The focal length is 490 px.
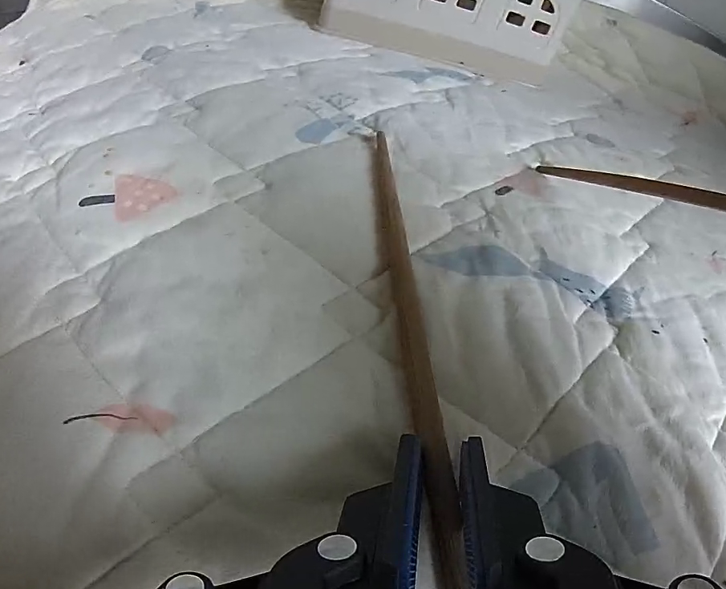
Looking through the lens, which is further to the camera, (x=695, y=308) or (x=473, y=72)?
(x=473, y=72)

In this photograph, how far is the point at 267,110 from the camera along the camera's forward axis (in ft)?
0.779

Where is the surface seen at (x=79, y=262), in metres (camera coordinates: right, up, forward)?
(-0.097, 0.012, 0.148)

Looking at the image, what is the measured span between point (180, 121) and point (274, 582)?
21.1 cm

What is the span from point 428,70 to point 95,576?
343 millimetres

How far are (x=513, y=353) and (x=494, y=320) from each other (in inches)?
0.55

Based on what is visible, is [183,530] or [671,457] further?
[671,457]

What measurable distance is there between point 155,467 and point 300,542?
0.131ft

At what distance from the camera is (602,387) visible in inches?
5.98

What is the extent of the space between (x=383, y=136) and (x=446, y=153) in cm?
3.3

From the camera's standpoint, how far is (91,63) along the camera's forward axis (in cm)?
25.7

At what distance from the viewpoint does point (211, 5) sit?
363 millimetres

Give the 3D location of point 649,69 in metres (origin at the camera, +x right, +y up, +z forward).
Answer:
(0.287, 0.245, 0.415)

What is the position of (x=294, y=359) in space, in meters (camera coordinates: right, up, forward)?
(-0.020, -0.018, 0.140)

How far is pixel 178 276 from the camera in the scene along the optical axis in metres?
0.152

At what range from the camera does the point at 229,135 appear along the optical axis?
214 mm

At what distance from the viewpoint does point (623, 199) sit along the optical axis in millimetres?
254

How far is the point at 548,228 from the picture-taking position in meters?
0.212

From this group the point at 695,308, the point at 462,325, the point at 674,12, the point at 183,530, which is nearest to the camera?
the point at 183,530

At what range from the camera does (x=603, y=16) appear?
1.267ft

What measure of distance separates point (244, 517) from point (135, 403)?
4.2 centimetres

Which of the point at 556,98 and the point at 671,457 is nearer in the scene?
the point at 671,457

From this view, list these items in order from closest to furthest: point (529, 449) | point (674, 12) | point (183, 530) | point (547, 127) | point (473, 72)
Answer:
1. point (183, 530)
2. point (529, 449)
3. point (547, 127)
4. point (473, 72)
5. point (674, 12)
